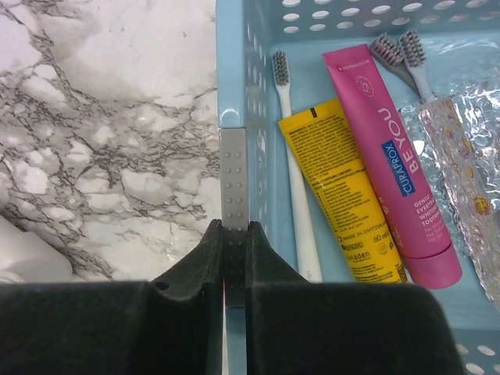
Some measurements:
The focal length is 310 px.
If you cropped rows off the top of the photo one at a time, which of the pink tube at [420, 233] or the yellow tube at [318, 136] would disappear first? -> The yellow tube
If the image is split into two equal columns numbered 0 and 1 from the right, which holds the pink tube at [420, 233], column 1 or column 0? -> Column 0
